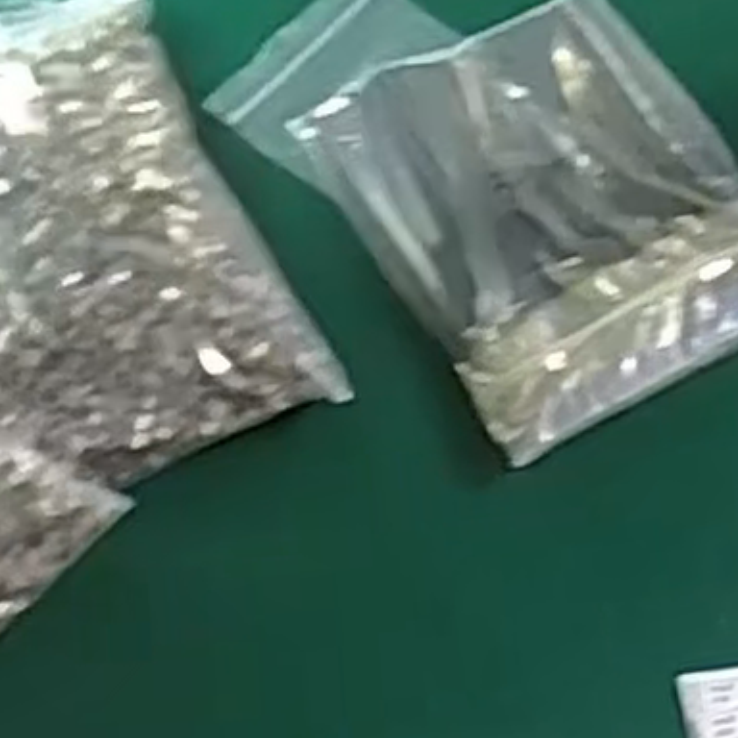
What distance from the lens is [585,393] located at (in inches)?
20.55

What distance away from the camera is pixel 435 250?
56.4cm

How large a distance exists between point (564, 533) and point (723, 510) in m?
0.060

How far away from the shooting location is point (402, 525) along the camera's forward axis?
512 millimetres

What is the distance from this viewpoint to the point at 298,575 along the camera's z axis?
504mm

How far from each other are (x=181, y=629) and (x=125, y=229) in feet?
0.497

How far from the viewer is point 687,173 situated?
57.9 centimetres

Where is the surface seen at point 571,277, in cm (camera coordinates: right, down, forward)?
(7.7, -3.4, 54.2)

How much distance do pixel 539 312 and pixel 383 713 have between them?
16.1cm

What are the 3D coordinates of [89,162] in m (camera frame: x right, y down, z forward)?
(-0.104, -0.076, 0.556)

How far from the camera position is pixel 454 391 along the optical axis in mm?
538

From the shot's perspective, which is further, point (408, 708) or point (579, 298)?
point (579, 298)

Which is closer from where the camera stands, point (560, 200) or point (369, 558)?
point (369, 558)

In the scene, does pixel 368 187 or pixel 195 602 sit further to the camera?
pixel 368 187

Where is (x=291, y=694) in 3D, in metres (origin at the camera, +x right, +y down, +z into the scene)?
(-0.027, 0.111, 0.485)

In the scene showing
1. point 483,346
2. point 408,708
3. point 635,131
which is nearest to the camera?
point 408,708

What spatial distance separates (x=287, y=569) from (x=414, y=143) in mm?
186

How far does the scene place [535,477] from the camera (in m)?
0.516

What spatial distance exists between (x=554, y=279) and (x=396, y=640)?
0.150 metres

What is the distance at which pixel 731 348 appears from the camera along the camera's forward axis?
537 millimetres

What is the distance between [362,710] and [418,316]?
15.6 centimetres

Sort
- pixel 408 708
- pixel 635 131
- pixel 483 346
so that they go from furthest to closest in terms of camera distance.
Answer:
pixel 635 131 > pixel 483 346 > pixel 408 708

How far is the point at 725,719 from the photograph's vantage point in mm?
465
